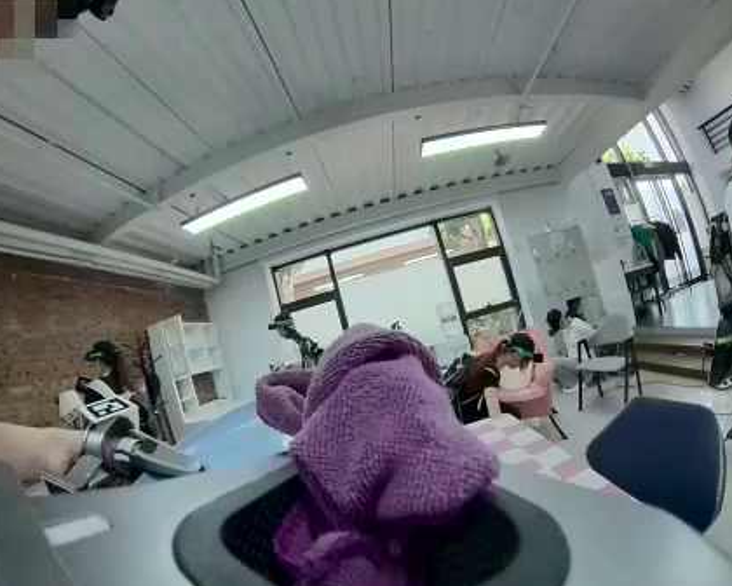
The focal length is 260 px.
which one is more distant point [584, 196] or point [293, 182]
=> point [584, 196]
Which is more close to camera, point [488, 271] or point [372, 131]?
=> point [372, 131]
Tell me the distance from the viewpoint to point [509, 271]. Answer in feet. Leave out the unit.
=> 12.5
Is point [389, 227] or is point [182, 271] the farther one from the camera?
=> point [389, 227]
